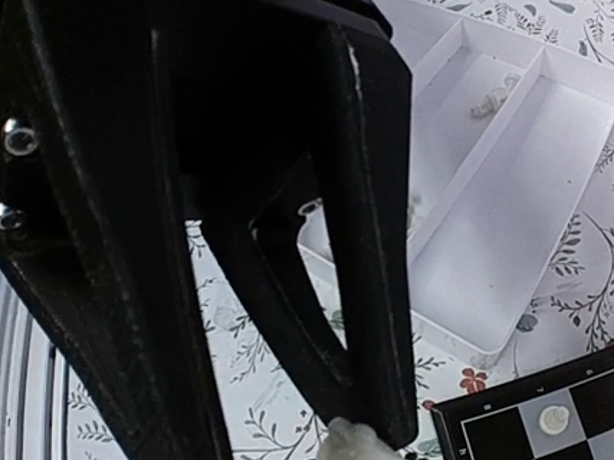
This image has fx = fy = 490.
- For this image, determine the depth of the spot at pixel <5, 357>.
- Somewhere near 13.5 in.
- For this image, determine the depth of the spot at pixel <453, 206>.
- Somewhere near 13.0 in.
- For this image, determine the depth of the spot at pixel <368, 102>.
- Somewhere near 3.5 in.
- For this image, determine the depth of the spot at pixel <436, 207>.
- Somewhere near 12.2 in.
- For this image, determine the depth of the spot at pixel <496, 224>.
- Somewhere near 12.4 in.
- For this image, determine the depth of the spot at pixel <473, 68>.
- Somewhere near 15.7 in.
